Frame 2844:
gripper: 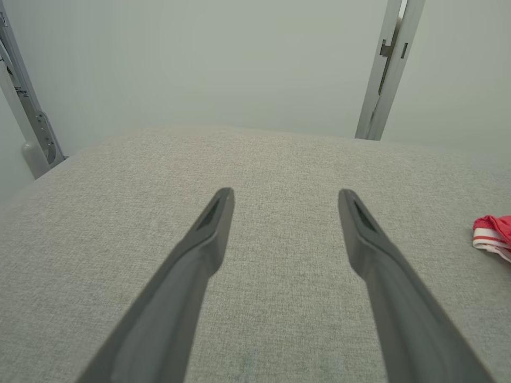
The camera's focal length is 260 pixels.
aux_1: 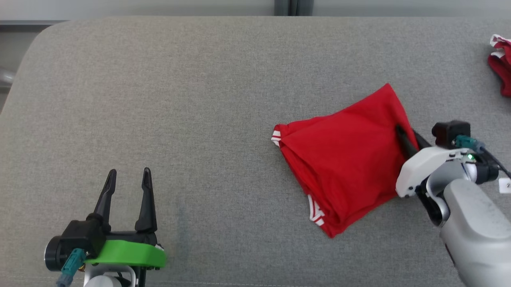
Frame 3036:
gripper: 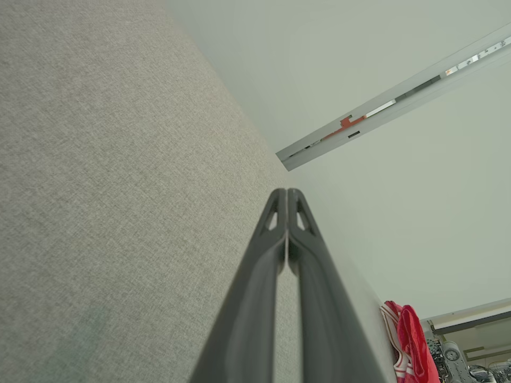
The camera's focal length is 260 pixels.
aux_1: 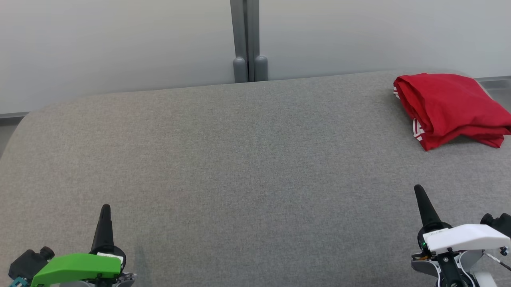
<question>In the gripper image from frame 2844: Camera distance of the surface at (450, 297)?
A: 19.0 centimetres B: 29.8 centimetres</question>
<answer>A</answer>
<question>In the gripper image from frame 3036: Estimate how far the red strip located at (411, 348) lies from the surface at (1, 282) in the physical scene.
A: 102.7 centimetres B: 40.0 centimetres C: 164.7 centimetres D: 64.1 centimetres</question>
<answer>D</answer>
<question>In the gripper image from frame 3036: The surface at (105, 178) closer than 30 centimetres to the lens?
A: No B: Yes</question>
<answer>B</answer>
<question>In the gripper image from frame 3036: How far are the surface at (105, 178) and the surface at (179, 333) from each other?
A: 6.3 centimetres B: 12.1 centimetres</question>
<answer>B</answer>
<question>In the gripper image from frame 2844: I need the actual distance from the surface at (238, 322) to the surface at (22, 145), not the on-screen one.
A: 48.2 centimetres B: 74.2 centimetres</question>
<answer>B</answer>
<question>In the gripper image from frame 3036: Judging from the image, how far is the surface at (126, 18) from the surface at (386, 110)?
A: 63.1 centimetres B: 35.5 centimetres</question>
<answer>A</answer>
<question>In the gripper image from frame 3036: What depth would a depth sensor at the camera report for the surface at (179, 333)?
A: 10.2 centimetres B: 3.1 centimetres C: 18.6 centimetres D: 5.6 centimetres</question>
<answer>C</answer>
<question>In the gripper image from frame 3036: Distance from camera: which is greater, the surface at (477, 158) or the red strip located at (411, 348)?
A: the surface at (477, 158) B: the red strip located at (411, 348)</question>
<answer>A</answer>
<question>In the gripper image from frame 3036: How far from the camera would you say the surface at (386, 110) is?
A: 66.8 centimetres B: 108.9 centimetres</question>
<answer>A</answer>
